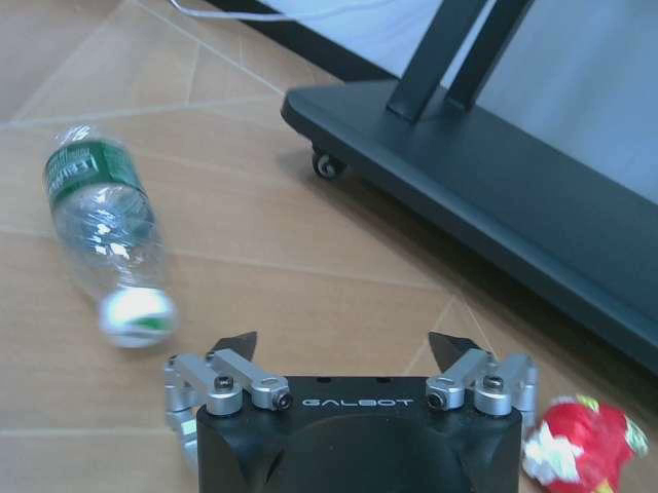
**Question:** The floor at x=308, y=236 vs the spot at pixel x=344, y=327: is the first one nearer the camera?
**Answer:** no

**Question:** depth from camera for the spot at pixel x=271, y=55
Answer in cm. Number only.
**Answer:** 81

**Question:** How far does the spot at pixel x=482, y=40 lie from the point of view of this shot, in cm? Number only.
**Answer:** 58

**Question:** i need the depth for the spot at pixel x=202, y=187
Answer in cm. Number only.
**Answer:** 38

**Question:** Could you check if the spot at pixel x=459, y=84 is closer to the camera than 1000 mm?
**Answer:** yes

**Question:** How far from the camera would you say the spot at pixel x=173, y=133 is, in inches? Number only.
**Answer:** 18

